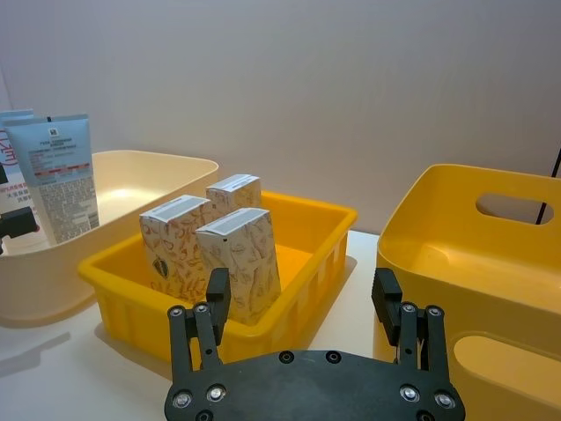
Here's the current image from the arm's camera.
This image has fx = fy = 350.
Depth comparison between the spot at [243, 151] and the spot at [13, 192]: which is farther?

the spot at [243, 151]

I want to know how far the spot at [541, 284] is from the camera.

39.9 cm

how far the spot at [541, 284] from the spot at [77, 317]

50.4 cm

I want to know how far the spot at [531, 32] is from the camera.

36.7 cm

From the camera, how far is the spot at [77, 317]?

33.1 cm

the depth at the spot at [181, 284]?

32.0 cm

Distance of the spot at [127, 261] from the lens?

32.4 cm

